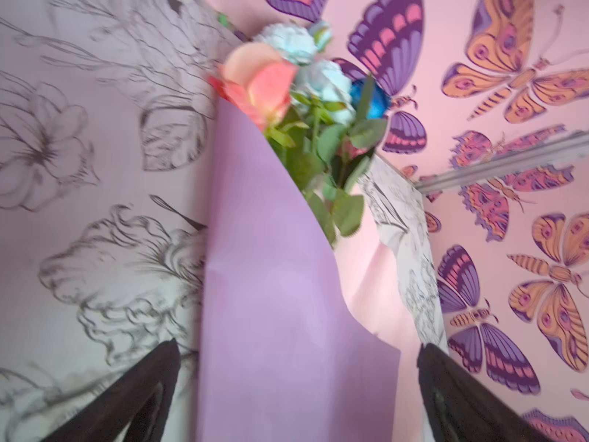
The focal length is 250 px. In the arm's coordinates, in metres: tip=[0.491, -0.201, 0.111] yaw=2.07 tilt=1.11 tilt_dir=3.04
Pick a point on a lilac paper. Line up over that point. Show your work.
Lilac paper: pixel (268, 399)
Going straight down, the gripper lands at: (174, 344)
Offset right in the picture ≈ 0.078 m
Offset up in the picture ≈ -0.041 m
Picture right, in the arm's axes = (cos(yaw), sin(yaw)) = (cos(2.07), sin(2.07)) = (-0.479, 0.878)
Picture up, in the arm's axes = (-sin(yaw), cos(yaw)) = (-0.878, -0.479)
Move = offset right × picture right + offset up × picture up = 0.078 × (-0.479, 0.878) + (-0.041) × (-0.878, -0.479) = (-0.001, 0.088) m
Target = tip + move = (0.491, -0.201) + (-0.001, 0.088) = (0.490, -0.113) m
Length of the move = √((-0.001)² + 0.088²) = 0.088 m
Lined up already (within 0.02 m)? 0.088 ≥ 0.02, so no
